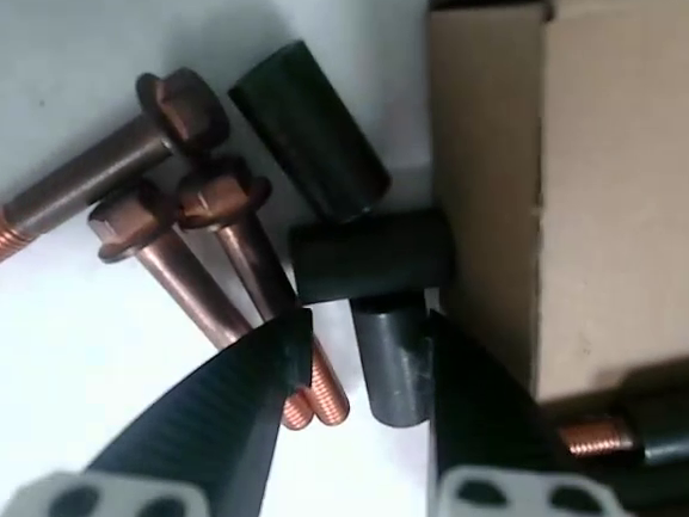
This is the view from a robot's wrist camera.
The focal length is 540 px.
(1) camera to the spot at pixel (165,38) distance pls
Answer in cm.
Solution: 11.2 centimetres.
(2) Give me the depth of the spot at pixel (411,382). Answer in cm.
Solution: 13.1 centimetres.
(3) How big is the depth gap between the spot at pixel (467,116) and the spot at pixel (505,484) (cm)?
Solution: 2.6 centimetres.
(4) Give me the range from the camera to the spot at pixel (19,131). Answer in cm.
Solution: 11.5 centimetres.
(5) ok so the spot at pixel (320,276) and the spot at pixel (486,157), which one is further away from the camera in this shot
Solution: The spot at pixel (320,276).
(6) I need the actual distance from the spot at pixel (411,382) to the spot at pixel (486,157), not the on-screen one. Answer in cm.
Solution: 5.8 centimetres.
